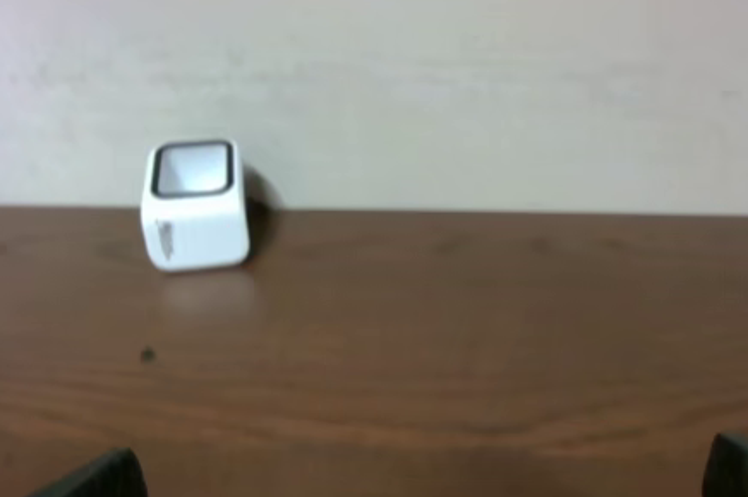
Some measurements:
> Can you estimate how wide the white barcode scanner @ (x=191, y=203) actually is? (in cm)
8.3 cm
> Depth to the white barcode scanner @ (x=191, y=203), please. (in cm)
46.8 cm
